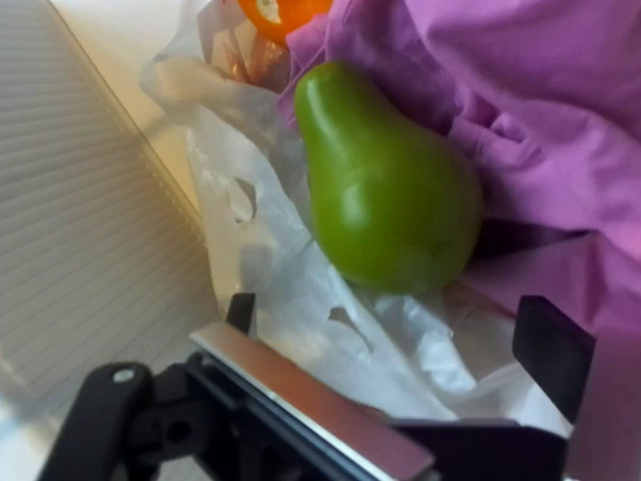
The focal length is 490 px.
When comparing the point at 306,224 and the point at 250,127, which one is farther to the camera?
the point at 250,127

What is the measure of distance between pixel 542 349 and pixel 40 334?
16.7cm

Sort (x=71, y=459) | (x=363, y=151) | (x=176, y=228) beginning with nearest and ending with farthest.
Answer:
(x=71, y=459) → (x=363, y=151) → (x=176, y=228)

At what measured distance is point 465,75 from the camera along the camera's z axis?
168 millimetres

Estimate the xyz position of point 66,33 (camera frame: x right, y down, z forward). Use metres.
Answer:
(-0.144, -0.118, 0.271)

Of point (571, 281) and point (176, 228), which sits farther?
point (176, 228)

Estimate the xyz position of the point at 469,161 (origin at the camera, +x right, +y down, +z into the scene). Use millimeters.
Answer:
(58, -31, 193)

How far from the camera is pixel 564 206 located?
0.182m

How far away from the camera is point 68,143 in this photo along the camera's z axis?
22.8cm

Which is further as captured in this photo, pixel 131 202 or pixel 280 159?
pixel 131 202

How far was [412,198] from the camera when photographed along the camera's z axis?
0.570 ft

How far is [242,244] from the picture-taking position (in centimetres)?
22.4

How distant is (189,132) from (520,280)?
16.8 centimetres

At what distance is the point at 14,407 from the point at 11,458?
0.086ft

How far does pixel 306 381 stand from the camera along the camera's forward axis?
0.096m

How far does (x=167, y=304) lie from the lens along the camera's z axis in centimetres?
23.3

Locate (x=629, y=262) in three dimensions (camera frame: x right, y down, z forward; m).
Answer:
(0.107, 0.008, 0.177)

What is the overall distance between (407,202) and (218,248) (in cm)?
10.3

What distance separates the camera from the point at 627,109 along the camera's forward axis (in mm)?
161

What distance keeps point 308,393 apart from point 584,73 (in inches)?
5.24

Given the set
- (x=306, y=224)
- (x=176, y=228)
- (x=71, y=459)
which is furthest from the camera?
(x=176, y=228)

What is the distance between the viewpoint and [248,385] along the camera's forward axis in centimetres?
9.7

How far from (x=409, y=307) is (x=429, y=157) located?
59 mm
